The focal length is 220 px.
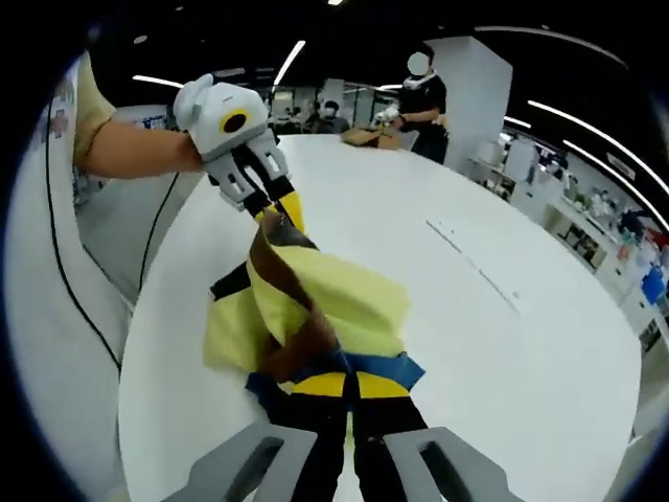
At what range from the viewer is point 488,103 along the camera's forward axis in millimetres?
1869

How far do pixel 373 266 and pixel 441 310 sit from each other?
119 millimetres

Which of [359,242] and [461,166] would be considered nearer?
[359,242]

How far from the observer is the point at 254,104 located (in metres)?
0.147

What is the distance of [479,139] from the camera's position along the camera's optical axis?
2.185m

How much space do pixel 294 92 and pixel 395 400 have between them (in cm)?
599.7

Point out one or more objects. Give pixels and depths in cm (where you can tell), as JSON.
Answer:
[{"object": "table", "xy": [490, 345], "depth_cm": 23.1}, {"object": "garment", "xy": [335, 304]}]

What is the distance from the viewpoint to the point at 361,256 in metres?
0.345

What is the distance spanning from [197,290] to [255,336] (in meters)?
0.143

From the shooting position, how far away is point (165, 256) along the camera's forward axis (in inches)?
11.76

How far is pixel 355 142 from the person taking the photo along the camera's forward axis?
1.166 metres

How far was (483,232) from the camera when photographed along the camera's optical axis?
47.4 cm

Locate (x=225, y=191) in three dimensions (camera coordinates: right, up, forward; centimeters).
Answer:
(-12.3, 7.7, 19.3)

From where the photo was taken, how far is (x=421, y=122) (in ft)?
4.125

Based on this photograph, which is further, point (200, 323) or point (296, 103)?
point (296, 103)

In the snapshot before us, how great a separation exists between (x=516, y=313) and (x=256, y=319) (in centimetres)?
37.2

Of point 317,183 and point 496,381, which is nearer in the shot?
point 496,381

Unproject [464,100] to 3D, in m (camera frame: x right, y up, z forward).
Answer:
(1.451, 2.039, 1.847)
